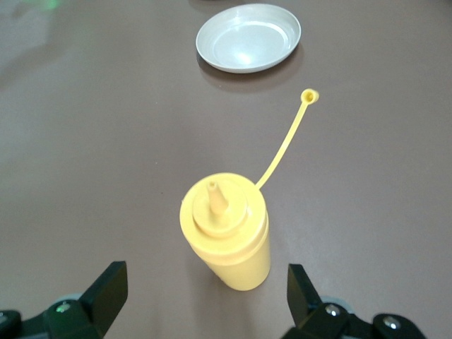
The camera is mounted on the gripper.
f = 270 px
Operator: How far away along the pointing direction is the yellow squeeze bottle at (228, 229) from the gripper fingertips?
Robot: 1.2 centimeters
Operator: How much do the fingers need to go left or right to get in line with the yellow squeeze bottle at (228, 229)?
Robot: 1.1 centimeters to the right
